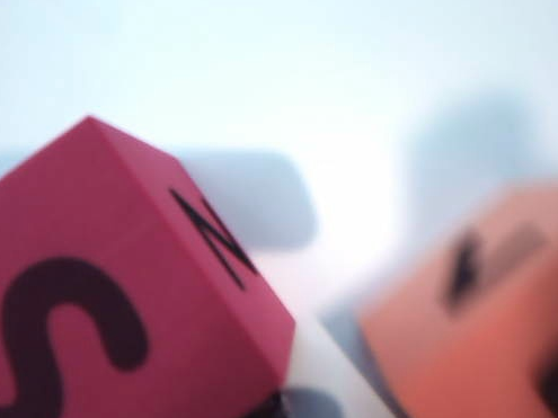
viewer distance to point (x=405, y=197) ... 4.8in
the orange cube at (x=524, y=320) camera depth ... 2.9in
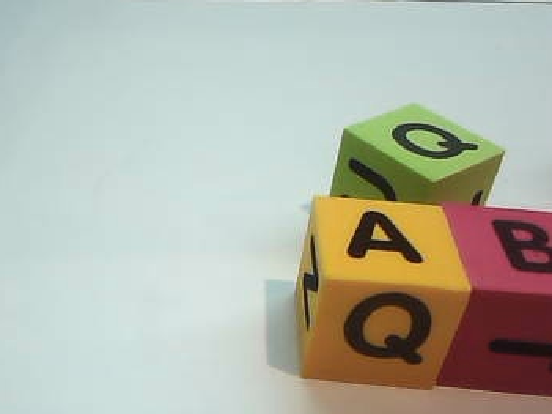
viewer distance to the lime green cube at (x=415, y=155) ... 12.5in
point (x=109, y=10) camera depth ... 21.4in
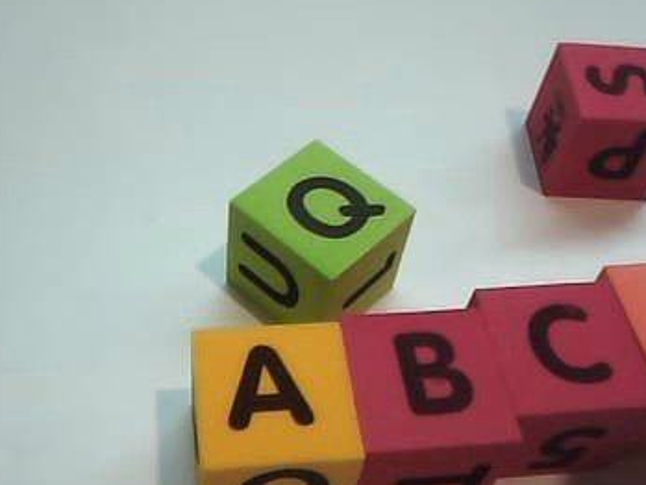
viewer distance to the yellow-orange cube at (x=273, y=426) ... 10.1in
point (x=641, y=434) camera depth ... 12.1in
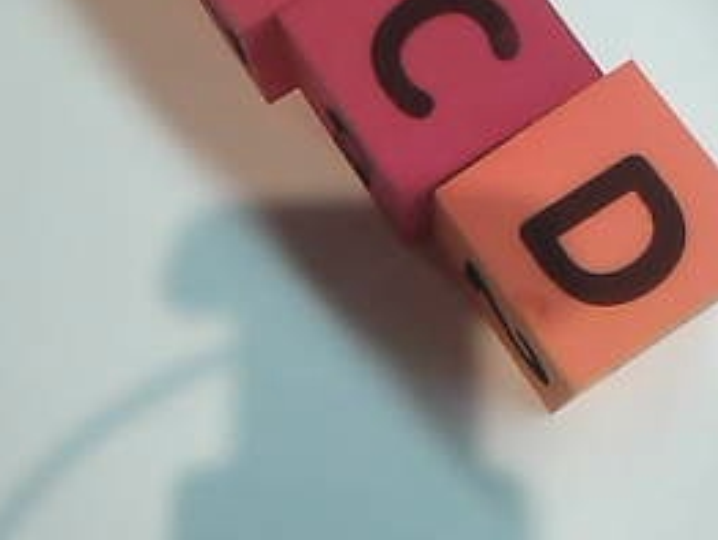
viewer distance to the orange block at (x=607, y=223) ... 9.8in
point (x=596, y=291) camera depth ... 9.7in
